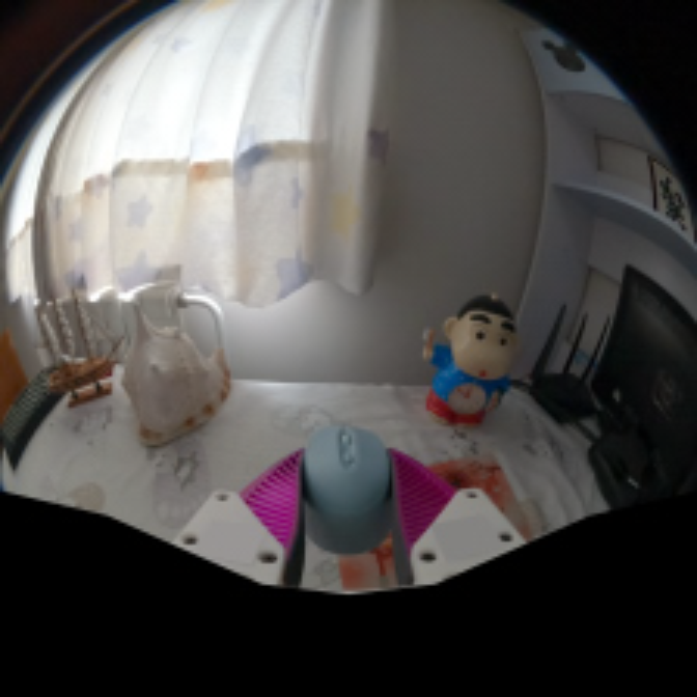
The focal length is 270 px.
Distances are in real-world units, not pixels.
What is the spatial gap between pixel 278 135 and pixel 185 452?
0.550 metres

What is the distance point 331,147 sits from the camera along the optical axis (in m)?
0.468

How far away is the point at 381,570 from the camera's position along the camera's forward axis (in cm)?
22.0

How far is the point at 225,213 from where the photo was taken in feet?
1.481

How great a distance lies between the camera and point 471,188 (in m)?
0.518

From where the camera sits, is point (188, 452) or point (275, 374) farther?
point (275, 374)

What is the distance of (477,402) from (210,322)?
2.077 ft

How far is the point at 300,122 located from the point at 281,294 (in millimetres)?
372

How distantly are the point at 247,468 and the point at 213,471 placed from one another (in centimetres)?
4.9

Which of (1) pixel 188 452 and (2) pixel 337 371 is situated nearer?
(1) pixel 188 452

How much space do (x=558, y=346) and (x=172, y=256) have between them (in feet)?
3.902

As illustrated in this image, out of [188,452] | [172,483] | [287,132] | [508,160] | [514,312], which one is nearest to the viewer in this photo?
[172,483]

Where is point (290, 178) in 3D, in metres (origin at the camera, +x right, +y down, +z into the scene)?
(-0.105, -0.306, 0.418)

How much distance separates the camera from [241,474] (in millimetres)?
311

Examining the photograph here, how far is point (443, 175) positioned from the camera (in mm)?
506

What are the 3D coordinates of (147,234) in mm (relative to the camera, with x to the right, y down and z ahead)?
(-494, -276, 483)

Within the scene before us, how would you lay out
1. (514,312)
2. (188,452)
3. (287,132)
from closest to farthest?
(188,452)
(287,132)
(514,312)

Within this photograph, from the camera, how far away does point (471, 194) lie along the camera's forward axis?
0.526 meters

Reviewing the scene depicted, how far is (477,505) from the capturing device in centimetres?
8.4

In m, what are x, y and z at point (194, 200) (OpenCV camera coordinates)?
(-0.309, -0.294, 0.420)

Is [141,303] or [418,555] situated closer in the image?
[418,555]

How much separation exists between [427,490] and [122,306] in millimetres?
737

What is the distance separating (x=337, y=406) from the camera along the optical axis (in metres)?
0.453
